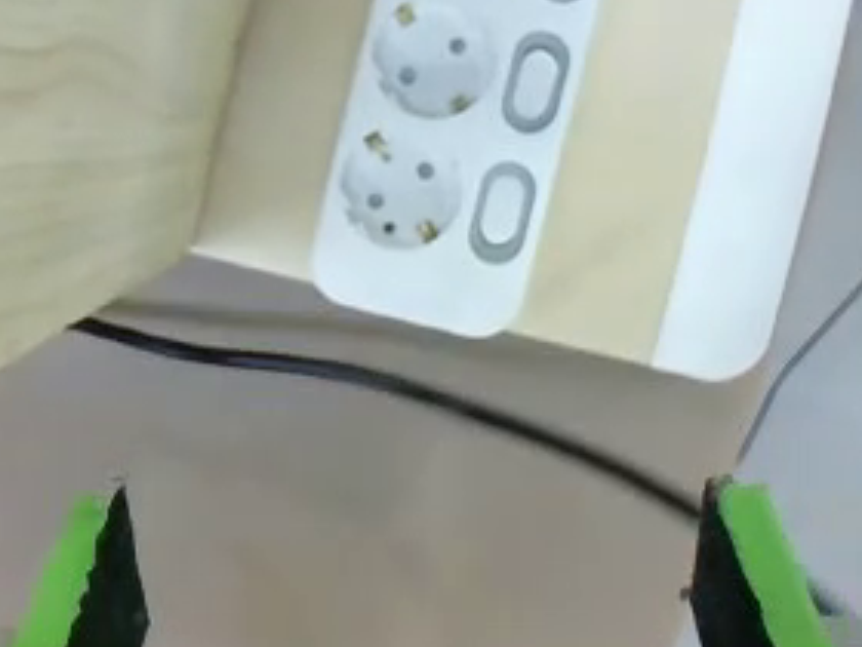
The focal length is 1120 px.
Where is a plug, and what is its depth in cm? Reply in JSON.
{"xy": [398, 186], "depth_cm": 34.5}
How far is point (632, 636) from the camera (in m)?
0.45
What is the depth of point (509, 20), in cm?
34.1
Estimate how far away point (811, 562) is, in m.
1.39
